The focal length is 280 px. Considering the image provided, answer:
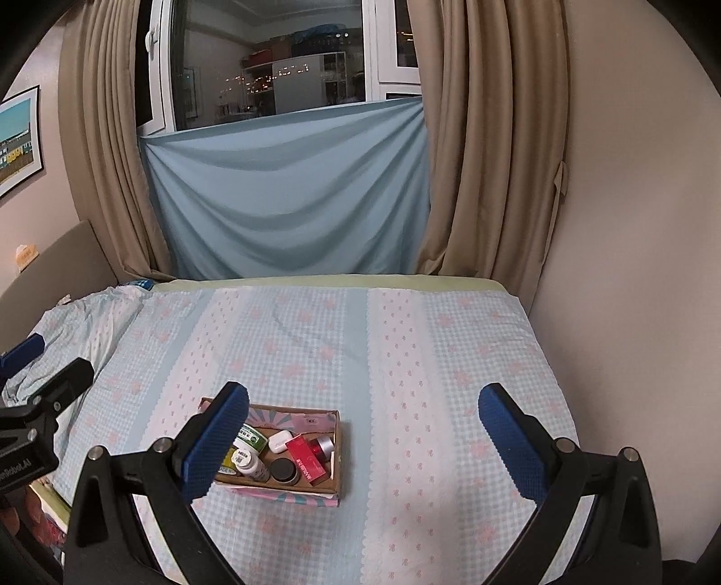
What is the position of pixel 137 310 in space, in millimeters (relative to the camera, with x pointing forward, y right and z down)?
(839, -892, 20)

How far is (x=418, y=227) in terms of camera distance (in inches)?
40.61

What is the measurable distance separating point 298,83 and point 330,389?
1.03 m

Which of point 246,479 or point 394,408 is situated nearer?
point 246,479

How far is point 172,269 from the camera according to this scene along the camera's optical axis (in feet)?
3.79

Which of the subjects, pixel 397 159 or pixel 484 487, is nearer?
pixel 484 487

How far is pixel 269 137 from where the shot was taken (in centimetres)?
83.8

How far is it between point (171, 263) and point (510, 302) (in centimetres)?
149.4

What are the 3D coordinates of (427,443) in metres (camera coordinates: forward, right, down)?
(0.501, 0.135, 0.280)

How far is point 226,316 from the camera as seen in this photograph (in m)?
0.81

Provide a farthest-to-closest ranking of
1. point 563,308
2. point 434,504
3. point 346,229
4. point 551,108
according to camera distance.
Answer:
point 346,229 → point 563,308 → point 551,108 → point 434,504

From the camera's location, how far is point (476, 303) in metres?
0.81

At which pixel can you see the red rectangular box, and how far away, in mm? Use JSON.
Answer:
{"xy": [308, 464], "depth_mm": 440}

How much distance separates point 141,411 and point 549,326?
133.2 centimetres

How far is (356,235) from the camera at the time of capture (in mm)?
1082

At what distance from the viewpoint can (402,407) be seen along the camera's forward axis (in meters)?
0.57

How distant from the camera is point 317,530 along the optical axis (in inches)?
14.44

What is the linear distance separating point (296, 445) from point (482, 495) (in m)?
0.37
